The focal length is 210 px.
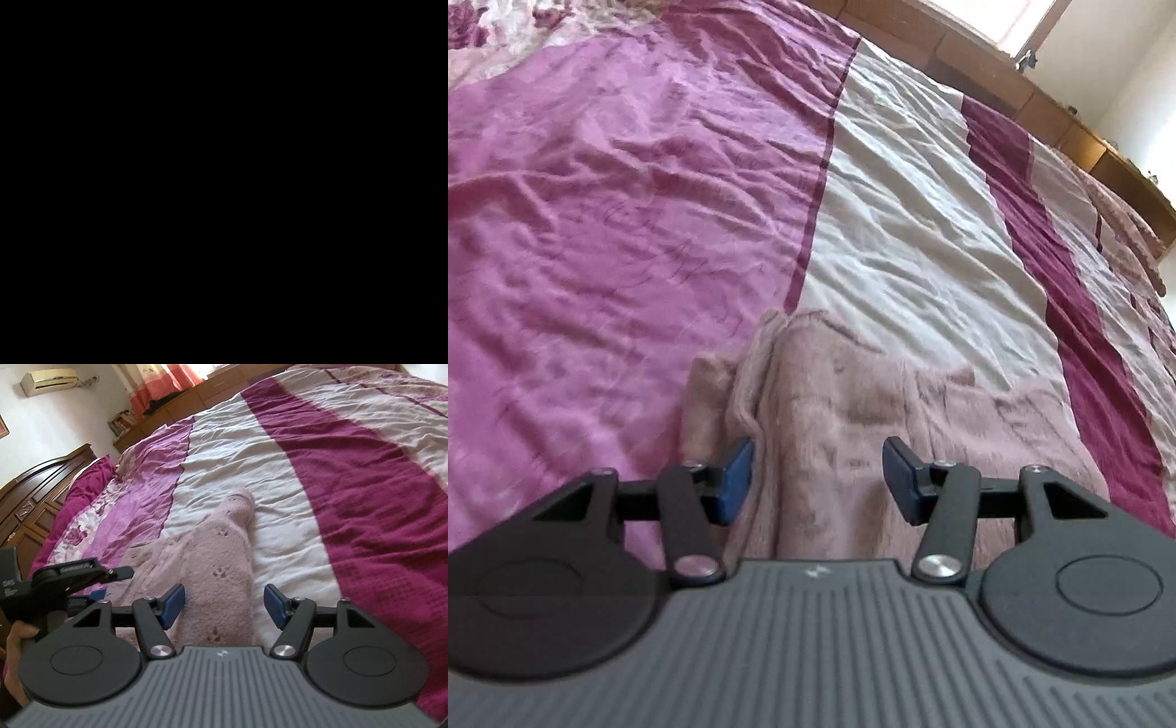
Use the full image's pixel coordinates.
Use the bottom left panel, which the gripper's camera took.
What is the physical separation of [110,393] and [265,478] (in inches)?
117.98

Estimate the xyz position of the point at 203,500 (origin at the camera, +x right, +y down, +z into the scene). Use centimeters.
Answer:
(-4.0, -7.8, 42.9)

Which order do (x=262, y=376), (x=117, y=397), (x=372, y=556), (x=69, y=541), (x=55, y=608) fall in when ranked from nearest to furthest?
(x=372, y=556) → (x=55, y=608) → (x=69, y=541) → (x=262, y=376) → (x=117, y=397)

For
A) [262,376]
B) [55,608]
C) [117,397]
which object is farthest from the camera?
[117,397]

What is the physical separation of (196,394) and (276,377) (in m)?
1.537

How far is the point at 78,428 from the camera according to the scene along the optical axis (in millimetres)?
1680

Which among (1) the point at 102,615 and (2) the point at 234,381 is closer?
(1) the point at 102,615

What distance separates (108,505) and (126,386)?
2.110 m

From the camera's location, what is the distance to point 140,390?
6.418 ft

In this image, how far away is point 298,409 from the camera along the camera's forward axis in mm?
537

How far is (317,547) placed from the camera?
0.213m

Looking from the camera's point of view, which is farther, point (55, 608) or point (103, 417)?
point (103, 417)

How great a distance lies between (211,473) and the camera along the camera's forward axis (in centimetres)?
48.7

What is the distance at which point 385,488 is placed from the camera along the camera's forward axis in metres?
0.204

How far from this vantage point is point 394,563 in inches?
5.80

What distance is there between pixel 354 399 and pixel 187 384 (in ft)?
7.331

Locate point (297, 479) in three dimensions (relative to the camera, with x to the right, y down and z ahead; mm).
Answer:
(123, -99, 321)

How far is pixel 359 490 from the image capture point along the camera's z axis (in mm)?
230

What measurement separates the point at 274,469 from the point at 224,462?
0.179m

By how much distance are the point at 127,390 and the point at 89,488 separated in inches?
72.26

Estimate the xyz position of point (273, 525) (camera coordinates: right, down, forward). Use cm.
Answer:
(6.8, -1.9, 27.6)

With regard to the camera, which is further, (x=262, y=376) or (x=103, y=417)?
(x=103, y=417)

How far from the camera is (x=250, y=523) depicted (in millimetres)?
305
